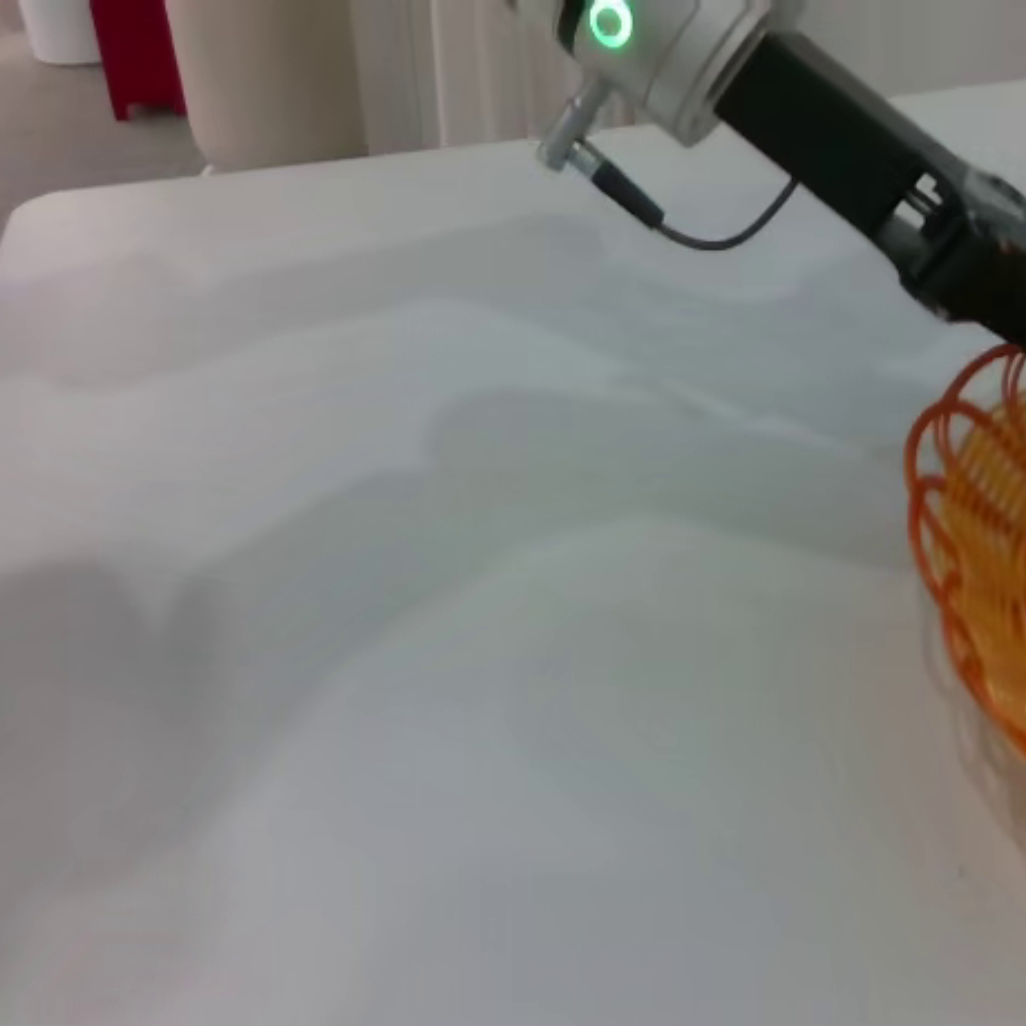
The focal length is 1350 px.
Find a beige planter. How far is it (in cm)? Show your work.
Location: (267, 65)
Endpoints: (186, 87), (355, 67)
Size in pixels = √((355 − 186)² + (87 − 67)²) = 170 px
Actual size ≈ 27.4 cm
Distance = focal length × actual size / size in pixels = 1350 × 27.4 / 170 = 217.6 cm
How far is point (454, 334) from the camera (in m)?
0.536
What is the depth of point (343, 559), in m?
0.417
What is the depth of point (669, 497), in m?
0.435
